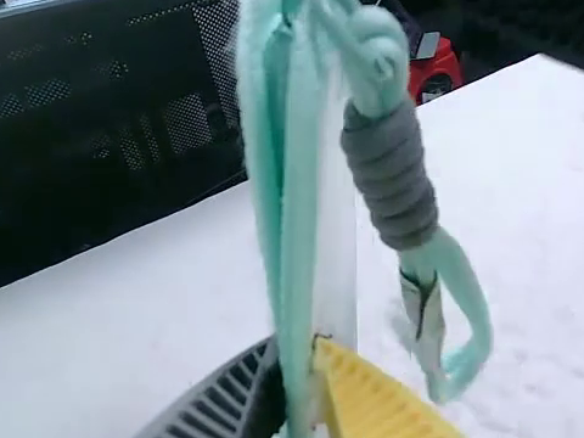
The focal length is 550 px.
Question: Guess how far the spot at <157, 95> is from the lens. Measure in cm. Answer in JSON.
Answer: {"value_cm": 56.2}

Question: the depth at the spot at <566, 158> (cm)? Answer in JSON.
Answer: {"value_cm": 44.1}

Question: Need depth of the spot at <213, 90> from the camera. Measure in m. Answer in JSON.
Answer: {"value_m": 0.591}

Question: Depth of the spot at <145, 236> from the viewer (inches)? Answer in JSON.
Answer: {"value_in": 19.0}

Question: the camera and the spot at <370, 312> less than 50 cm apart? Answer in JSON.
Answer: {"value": true}

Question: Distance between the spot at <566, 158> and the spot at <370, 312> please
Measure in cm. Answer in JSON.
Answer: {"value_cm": 22.8}

